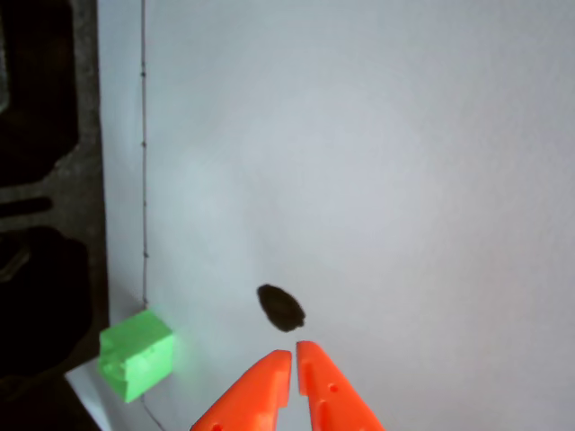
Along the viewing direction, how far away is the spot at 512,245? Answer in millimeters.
100 millimeters
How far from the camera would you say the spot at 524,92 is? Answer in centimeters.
9.1 centimeters
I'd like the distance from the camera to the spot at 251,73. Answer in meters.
0.151 meters
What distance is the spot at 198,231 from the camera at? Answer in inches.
7.9 inches
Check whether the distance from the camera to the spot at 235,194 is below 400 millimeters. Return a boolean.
True
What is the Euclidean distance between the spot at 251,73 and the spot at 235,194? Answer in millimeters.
62 millimeters
